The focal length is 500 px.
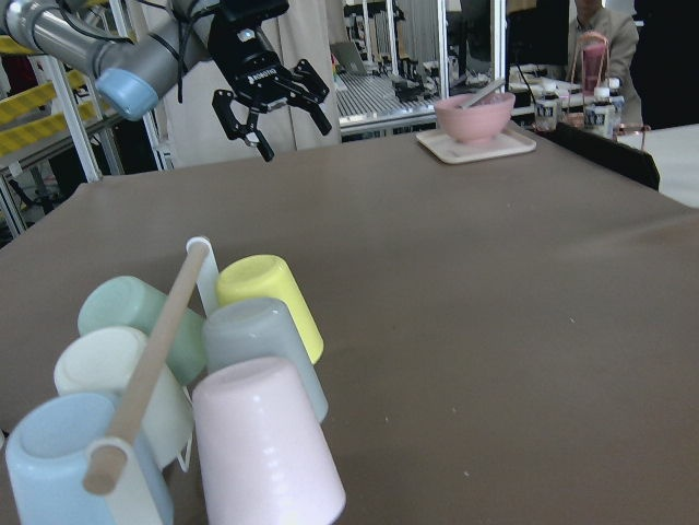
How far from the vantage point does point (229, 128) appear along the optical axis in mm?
624

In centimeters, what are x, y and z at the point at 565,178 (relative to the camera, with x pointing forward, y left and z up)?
(66.3, -28.1, 10.8)

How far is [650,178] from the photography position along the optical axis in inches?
24.73

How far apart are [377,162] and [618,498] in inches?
24.30

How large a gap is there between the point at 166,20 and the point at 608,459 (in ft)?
2.083

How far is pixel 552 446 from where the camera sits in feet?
1.136

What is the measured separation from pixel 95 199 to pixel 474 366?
780 millimetres

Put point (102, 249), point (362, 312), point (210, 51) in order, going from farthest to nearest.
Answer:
point (102, 249) > point (210, 51) > point (362, 312)

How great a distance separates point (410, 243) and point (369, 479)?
29.9 cm

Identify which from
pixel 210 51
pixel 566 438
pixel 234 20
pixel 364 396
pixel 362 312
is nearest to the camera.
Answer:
pixel 566 438

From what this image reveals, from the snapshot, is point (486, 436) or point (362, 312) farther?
point (362, 312)

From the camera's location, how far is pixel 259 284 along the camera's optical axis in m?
0.350

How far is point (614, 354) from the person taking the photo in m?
0.400

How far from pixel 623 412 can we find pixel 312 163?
0.640 m

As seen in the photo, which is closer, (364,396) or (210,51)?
(364,396)

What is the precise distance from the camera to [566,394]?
0.379 m

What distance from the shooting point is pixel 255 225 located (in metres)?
0.715

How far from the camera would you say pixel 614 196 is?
598 millimetres

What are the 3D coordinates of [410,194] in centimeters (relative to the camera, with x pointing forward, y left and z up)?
(70.7, -8.3, 9.3)

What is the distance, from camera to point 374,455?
1.209ft

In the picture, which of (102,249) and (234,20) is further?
(102,249)

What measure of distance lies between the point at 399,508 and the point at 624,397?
0.597 feet

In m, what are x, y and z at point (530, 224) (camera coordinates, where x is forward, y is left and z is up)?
(0.578, -0.205, 0.041)
